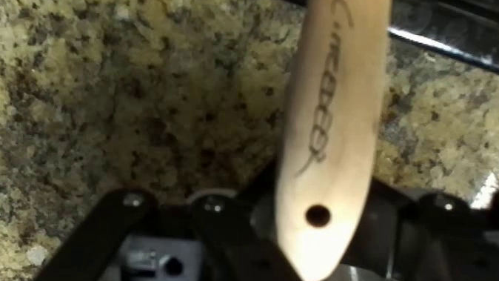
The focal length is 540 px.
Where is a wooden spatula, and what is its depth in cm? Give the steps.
Pixel: (337, 78)
Endpoints: (294, 64), (384, 76)
Span in the image = sqrt((384 - 294)^2 + (76 - 64)^2) = 91 px
Actual span ≈ 2.1 cm
Depth = focal length * actual span / span in the image = 540 * 2.1 / 91 = 12.5 cm
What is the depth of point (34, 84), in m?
0.306
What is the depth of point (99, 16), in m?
0.286
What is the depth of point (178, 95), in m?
0.298
